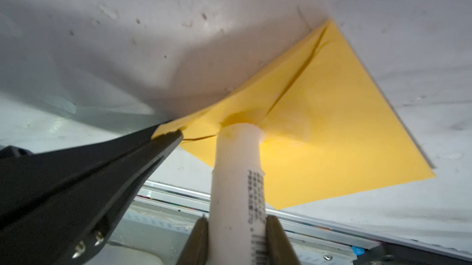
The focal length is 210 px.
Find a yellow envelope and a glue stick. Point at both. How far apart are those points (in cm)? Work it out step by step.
Yellow envelope: pixel (337, 146), depth ≈ 11.4 cm
Glue stick: pixel (237, 263), depth ≈ 6.9 cm
Offset in the image plane ≈ 6.3 cm
Depth offset = 11.4 - 6.9 = 4.5 cm
Total distance = sqrt(offset in the image plane^2 + depth offset^2) = sqrt(6.3^2 + 4.5^2) = 7.7 cm
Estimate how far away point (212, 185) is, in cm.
9.6
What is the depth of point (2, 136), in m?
0.173
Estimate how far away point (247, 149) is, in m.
0.100
